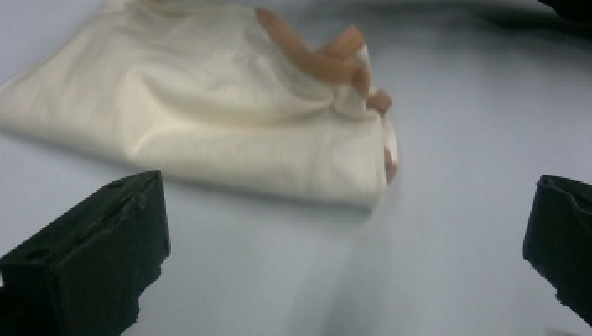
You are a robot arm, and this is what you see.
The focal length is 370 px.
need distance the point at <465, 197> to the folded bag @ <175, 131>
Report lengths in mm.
Roughly 162 mm.
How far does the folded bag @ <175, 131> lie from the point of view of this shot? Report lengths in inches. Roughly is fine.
Roughly 8 in.
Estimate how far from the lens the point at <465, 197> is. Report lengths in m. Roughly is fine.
Roughly 0.20 m.
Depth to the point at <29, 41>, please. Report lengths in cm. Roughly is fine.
Roughly 26 cm.
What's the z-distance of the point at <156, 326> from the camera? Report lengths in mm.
Roughly 153 mm.
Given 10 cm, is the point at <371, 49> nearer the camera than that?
No.
